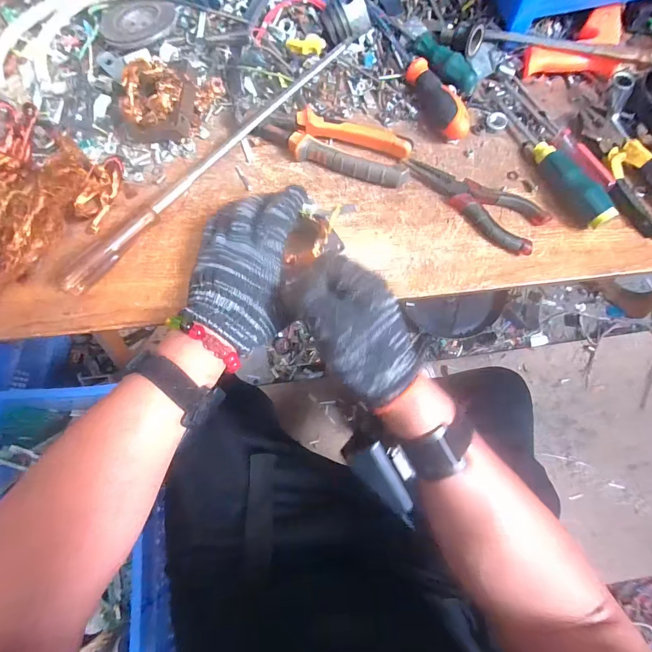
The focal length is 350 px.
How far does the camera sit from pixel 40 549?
0.20 metres

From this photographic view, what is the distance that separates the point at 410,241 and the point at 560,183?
0.17 meters

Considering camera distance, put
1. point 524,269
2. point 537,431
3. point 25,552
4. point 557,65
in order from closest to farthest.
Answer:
1. point 25,552
2. point 524,269
3. point 557,65
4. point 537,431

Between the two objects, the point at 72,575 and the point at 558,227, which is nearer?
the point at 72,575

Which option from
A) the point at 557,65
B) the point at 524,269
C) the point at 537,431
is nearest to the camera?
the point at 524,269

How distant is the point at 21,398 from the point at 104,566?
2.588 ft

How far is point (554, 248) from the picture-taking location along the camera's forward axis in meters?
0.36

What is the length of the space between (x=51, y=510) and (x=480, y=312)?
3.513 ft

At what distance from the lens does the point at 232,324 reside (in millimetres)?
296

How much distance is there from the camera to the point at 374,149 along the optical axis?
0.38 meters

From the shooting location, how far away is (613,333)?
1126 millimetres

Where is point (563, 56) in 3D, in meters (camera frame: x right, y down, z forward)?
(0.268, -0.304, 0.394)

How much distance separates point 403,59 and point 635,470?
1.26m

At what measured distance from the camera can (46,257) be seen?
0.36 meters

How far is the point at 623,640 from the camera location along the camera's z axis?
22.5 centimetres

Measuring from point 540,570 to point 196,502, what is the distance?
36.7 centimetres

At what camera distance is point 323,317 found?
0.25 metres

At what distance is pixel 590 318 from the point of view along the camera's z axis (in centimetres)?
110.6

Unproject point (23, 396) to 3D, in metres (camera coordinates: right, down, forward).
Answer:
(-0.695, 0.162, 0.801)

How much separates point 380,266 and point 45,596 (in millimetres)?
345

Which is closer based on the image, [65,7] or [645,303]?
[65,7]

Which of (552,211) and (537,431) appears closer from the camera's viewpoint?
(552,211)

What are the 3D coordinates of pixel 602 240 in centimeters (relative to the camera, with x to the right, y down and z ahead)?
(28.9, -8.9, 36.5)
